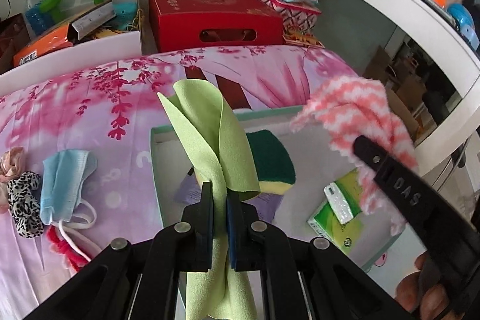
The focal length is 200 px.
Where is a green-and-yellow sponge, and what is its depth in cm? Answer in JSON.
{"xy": [275, 168], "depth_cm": 19.6}
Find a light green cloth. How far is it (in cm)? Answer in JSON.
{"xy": [212, 137], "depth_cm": 12.5}
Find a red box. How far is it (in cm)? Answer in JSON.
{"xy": [197, 16], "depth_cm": 39.5}
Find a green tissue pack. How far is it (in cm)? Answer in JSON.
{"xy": [344, 235], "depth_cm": 17.0}
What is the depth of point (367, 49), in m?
1.101
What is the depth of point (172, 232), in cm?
7.4
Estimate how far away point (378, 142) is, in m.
0.126
